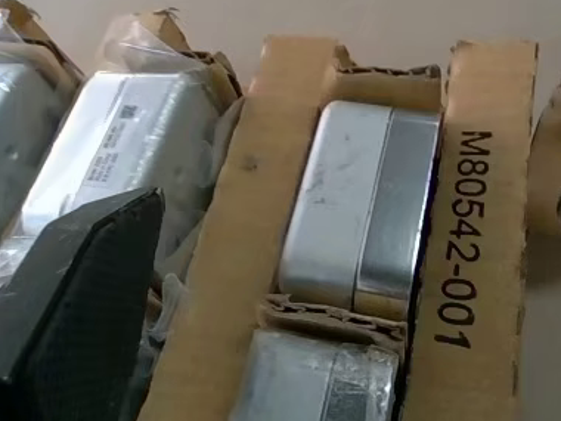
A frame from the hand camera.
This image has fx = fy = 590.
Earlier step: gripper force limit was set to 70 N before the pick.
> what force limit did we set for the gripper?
It was set to 70 N.
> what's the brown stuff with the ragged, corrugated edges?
corrugated cardboard
> Estimate depth: pixel (173,405). Tell me briefly.
About 9.9 cm.
> What distance is the cardboard strip at pixel (484,254) from the camera at? Tell me briefly.
I'd say 10.1 cm.
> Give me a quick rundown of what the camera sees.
Several silvery, rounded-edge parts are sitting between brown cardboard dividers, some with clear plastic around them. One of the cardboard pieces has black printed text on it. A dark, angular gripper finger comes in from the lower left, and the background is a plain light surface.
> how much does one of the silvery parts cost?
Can't tell the price from the photo.
> What's the distance from my viewpoint to pixel (208,352)? Tell me briefly.
It's roughly 10.2 cm from the lens.
> what is distance of pixel (495,404) to the camera
Tell me briefly.
The camera is 8.9 cm from pixel (495,404).
